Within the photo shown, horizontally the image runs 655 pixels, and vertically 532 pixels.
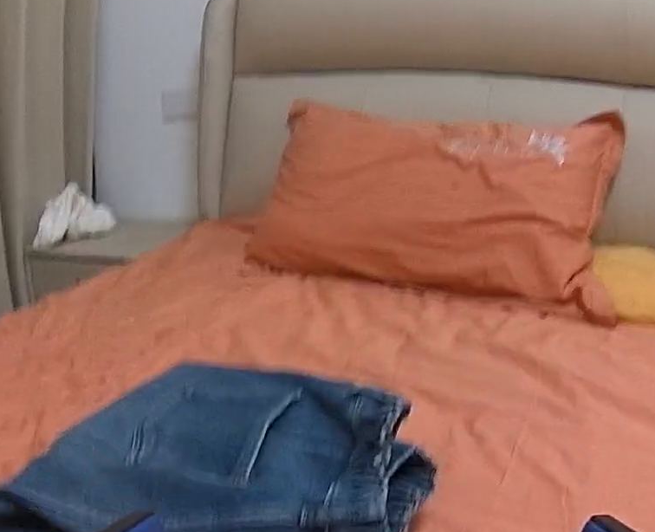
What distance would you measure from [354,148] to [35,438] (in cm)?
81.8

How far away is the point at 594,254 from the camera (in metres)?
1.090

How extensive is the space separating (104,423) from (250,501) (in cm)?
20.0

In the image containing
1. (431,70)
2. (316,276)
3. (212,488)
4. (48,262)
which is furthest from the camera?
(48,262)

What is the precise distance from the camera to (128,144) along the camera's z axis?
184.6 centimetres

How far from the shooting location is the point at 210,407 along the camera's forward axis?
56.6 cm

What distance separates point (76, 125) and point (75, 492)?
60.95 inches

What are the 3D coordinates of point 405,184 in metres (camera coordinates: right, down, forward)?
(0.135, -0.147, 1.138)

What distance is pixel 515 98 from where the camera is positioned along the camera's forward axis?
1263 mm

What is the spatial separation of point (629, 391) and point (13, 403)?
2.422 ft

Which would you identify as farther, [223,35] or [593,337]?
[223,35]

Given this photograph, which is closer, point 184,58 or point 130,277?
point 130,277

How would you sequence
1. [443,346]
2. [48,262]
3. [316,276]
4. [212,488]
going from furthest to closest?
[48,262], [316,276], [443,346], [212,488]

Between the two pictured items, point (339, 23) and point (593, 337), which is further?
point (339, 23)

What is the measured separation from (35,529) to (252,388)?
24.0 centimetres

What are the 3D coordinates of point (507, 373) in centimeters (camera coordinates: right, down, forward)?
(22.3, 13.1, 77.2)

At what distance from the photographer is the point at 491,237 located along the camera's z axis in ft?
3.395

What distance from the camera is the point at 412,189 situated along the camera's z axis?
44.32 inches

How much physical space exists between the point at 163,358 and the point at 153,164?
1119 millimetres

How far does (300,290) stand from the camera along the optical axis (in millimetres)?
1096

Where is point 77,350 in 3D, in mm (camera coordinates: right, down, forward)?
(-349, 108, 848)

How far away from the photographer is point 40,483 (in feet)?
1.524

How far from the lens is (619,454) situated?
0.582 m
